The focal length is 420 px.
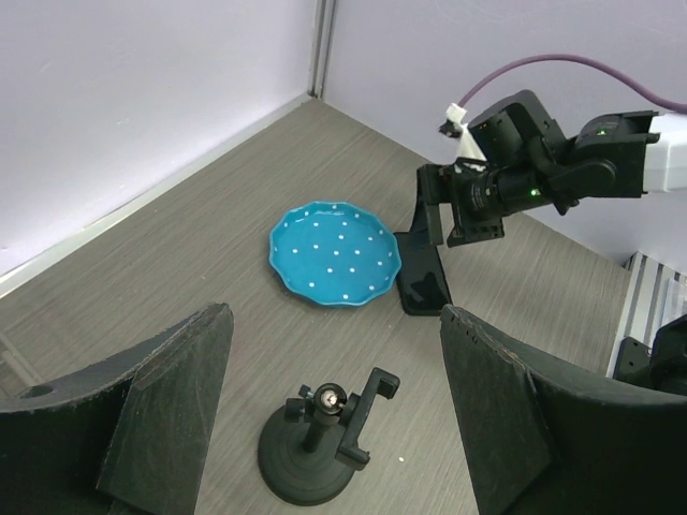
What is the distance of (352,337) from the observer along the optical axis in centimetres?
57.0

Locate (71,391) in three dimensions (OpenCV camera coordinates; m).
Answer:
(-0.047, 0.022, 0.071)

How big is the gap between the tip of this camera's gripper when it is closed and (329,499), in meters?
0.376

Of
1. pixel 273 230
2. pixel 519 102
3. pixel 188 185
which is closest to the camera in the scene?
pixel 519 102

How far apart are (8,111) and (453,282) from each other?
0.609 meters

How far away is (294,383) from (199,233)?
10.80 inches

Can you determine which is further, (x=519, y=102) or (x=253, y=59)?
(x=253, y=59)

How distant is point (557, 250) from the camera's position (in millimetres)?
741

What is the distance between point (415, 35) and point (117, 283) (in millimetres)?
643

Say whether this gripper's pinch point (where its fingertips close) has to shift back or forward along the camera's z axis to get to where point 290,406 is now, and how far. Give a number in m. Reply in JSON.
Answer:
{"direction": "forward", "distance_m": 0.198}

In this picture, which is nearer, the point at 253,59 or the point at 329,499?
the point at 329,499

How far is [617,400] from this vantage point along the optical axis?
2.48 inches

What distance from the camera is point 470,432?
11.6 centimetres

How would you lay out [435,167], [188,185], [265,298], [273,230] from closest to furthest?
[435,167]
[265,298]
[273,230]
[188,185]

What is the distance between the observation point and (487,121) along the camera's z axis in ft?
1.393

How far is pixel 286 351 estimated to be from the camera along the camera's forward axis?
0.542 meters

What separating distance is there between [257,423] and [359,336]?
172 millimetres

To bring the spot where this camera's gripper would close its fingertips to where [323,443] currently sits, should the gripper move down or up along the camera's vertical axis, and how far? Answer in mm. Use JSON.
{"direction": "down", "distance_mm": 185}

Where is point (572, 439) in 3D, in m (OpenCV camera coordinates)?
(0.036, 0.029, 0.066)

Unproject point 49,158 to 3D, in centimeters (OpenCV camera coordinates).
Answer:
(-37.3, -12.8, 52.7)

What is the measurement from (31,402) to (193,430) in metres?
0.054

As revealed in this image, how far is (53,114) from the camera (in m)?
0.500

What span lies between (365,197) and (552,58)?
0.363m

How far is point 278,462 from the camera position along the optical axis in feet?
1.466

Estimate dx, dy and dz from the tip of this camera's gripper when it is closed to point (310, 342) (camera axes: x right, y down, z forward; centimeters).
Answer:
(-4.1, 9.1, 40.6)

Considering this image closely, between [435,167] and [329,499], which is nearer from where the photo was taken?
[329,499]

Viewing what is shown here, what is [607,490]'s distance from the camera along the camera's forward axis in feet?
0.204
